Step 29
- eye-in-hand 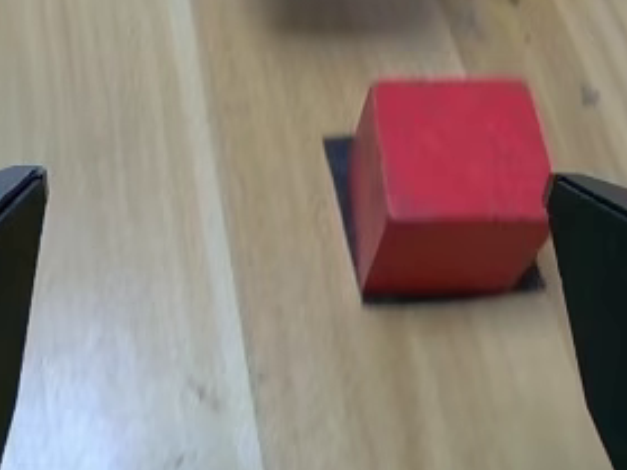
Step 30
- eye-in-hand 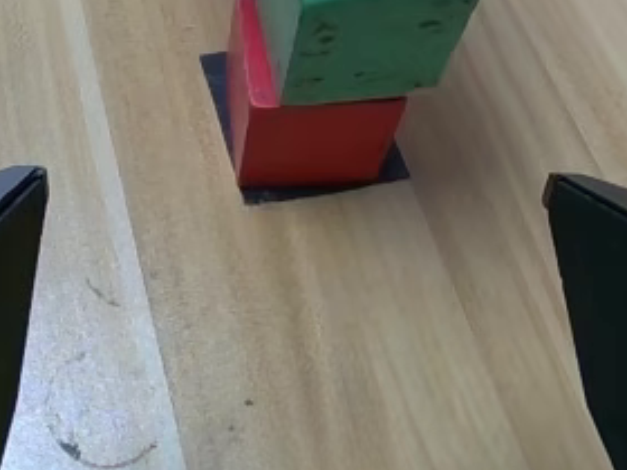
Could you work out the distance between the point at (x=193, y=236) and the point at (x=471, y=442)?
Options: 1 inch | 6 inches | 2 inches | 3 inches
3 inches
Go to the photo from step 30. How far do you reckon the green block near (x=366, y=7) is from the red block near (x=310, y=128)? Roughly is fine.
2 inches
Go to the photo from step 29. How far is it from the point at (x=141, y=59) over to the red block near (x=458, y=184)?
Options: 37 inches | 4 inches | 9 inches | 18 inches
4 inches
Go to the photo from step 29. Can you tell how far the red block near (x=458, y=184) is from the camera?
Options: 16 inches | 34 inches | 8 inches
8 inches
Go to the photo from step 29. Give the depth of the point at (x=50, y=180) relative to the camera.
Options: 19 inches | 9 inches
9 inches
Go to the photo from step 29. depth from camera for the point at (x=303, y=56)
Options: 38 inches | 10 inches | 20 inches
10 inches
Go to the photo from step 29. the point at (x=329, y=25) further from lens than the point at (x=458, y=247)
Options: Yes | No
Yes
